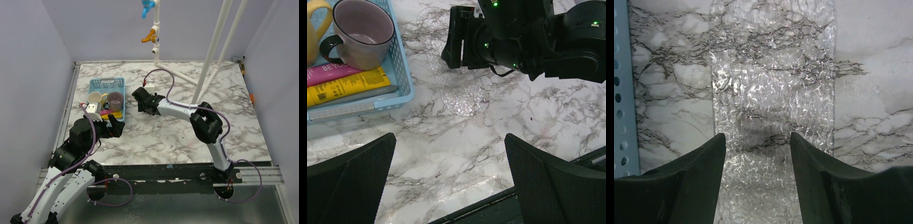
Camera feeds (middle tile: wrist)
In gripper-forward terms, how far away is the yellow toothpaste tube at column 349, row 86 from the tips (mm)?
In the gripper's forward direction, the gap from the tips to the yellow toothpaste tube at column 349, row 86 measures 160 millimetres.
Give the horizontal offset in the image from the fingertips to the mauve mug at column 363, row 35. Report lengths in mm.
The side offset from the fingertips to the mauve mug at column 363, row 35 works out to 180 millimetres to the left.
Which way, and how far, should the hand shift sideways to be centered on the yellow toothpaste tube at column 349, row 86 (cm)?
Measured left/right from the fingertips, the yellow toothpaste tube at column 349, row 86 sits 18.4 centimetres to the left.
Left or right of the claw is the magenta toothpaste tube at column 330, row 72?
The lateral correction needed for the magenta toothpaste tube at column 330, row 72 is to the left.
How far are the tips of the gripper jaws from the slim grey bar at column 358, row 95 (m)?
The slim grey bar at column 358, row 95 sits 0.260 metres from the gripper's fingertips.
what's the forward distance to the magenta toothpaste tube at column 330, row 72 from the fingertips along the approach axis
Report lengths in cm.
The magenta toothpaste tube at column 330, row 72 lies ahead of the gripper tips, along the gripper axis, by 17.5 centimetres.
